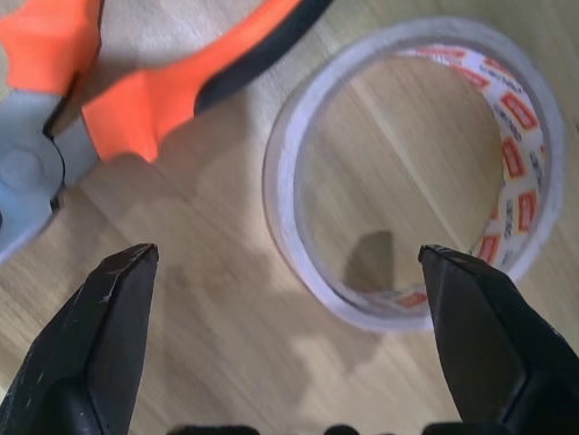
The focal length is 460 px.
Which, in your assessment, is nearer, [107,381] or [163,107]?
[107,381]

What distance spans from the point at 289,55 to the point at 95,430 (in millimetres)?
103

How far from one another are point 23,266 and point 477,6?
149mm

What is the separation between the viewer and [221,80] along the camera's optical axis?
11.3cm

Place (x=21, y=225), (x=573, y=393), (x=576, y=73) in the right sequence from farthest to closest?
(x=576, y=73), (x=21, y=225), (x=573, y=393)

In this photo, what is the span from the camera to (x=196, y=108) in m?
0.114

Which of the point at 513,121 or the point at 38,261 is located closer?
the point at 38,261

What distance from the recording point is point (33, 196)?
0.339ft

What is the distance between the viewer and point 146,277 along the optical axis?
113mm

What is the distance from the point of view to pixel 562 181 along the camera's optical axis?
14.7cm

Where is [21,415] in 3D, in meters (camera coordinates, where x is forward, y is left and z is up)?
(0.063, 0.039, -0.029)

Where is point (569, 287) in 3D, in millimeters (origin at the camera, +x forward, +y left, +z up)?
(167, -98, -24)

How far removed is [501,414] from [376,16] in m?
0.106

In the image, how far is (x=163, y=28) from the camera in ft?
0.391

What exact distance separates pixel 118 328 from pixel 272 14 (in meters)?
0.082

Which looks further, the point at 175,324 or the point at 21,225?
the point at 175,324

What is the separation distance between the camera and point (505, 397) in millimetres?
83

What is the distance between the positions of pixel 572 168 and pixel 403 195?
61mm

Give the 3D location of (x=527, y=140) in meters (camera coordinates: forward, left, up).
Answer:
(0.149, -0.074, 0.024)

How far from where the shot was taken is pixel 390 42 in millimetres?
123

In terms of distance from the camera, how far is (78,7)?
0.099 meters

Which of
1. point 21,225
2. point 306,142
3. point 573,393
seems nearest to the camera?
point 573,393

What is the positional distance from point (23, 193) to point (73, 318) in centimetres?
3.8
